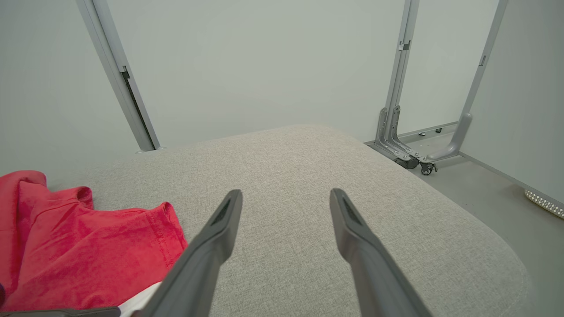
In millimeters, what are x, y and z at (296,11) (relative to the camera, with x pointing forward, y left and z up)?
(698, -50, 482)

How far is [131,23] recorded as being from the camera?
22.73 inches

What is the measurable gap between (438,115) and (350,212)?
1378 mm

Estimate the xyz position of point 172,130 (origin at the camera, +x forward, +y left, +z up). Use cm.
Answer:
(75.5, 37.3, 10.1)

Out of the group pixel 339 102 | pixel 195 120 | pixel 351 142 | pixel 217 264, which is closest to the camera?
pixel 217 264

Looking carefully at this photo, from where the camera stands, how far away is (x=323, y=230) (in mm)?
234

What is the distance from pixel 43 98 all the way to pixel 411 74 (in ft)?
4.38

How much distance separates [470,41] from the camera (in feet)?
3.24

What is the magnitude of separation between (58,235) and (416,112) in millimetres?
1307

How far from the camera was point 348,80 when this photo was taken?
0.89 meters

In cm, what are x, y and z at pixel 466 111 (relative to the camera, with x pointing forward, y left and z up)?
(84.6, -73.9, 19.4)

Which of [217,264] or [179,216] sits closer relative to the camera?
[217,264]

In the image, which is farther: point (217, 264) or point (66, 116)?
point (66, 116)

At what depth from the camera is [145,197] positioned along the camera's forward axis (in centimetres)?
29.2

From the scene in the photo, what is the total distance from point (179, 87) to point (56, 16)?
0.34 meters

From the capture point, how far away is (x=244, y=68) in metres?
0.73

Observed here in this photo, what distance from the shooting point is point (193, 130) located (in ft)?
2.55

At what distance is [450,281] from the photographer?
0.616 feet

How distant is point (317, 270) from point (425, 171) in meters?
0.95

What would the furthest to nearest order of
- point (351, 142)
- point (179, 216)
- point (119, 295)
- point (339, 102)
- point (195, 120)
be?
point (339, 102)
point (195, 120)
point (351, 142)
point (179, 216)
point (119, 295)

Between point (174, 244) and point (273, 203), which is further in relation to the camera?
point (273, 203)

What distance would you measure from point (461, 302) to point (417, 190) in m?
0.15

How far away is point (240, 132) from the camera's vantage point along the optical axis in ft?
2.76
